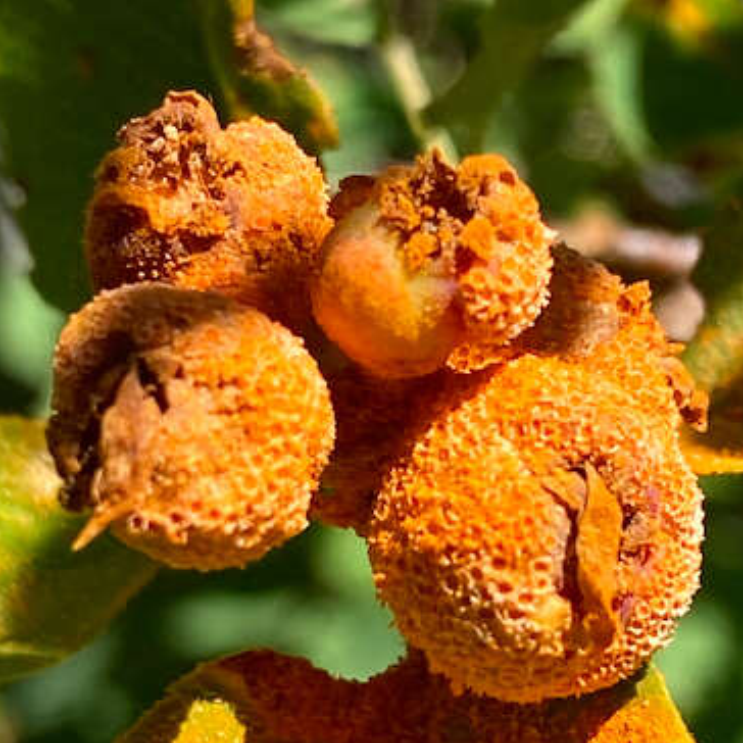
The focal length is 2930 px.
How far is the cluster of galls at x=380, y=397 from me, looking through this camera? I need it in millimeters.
94
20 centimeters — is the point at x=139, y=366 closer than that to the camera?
Yes
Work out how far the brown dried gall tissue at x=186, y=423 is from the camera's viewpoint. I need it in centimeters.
8.6
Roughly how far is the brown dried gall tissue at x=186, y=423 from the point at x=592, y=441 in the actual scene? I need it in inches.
0.5
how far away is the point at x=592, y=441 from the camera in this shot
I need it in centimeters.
8.9
